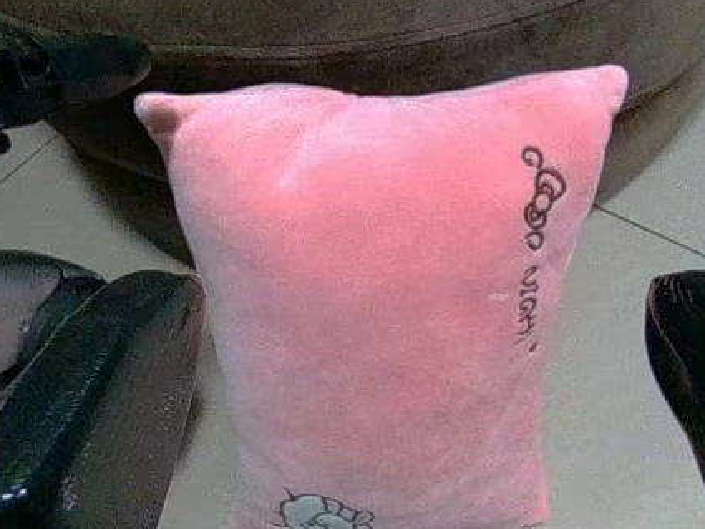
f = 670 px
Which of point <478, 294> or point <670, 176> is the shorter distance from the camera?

point <478, 294>

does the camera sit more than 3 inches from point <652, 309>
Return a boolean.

True

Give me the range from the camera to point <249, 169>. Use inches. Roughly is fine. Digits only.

15

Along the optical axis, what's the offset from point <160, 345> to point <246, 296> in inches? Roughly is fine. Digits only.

12

